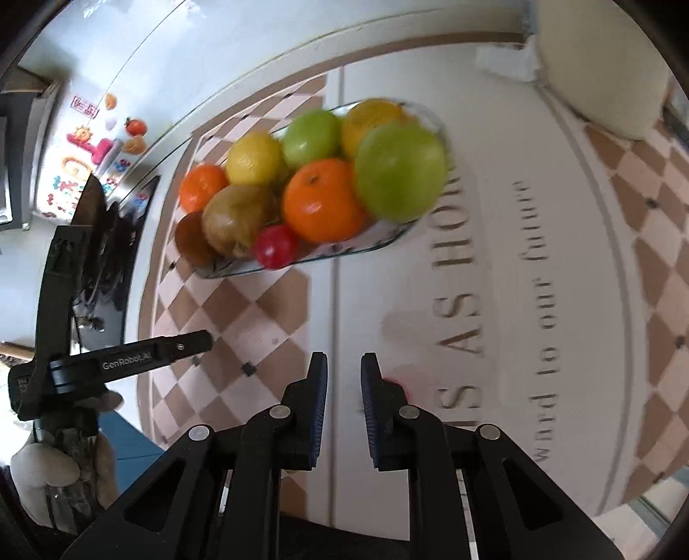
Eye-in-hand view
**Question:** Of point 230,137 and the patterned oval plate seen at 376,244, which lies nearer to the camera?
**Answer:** The patterned oval plate seen at 376,244.

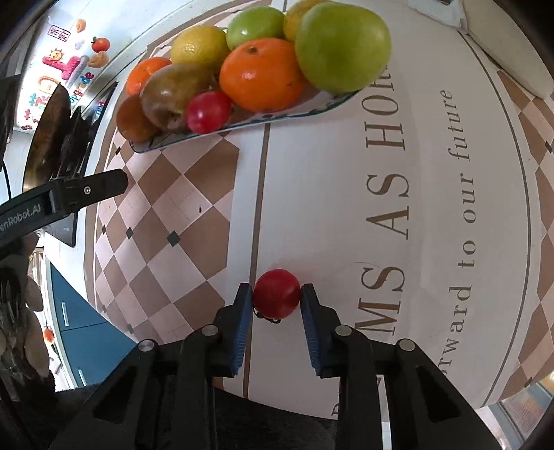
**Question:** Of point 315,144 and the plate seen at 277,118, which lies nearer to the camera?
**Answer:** The plate seen at 277,118.

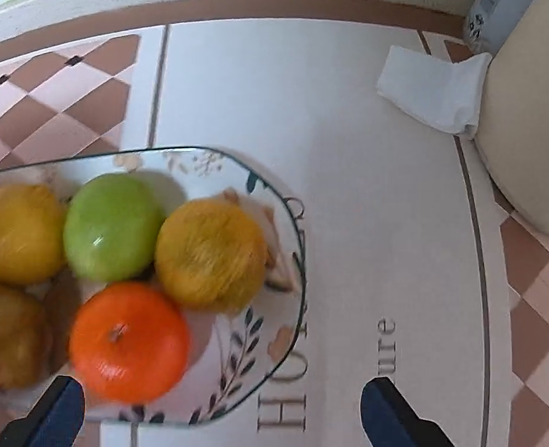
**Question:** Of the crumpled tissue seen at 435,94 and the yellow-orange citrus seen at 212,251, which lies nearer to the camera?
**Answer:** The yellow-orange citrus.

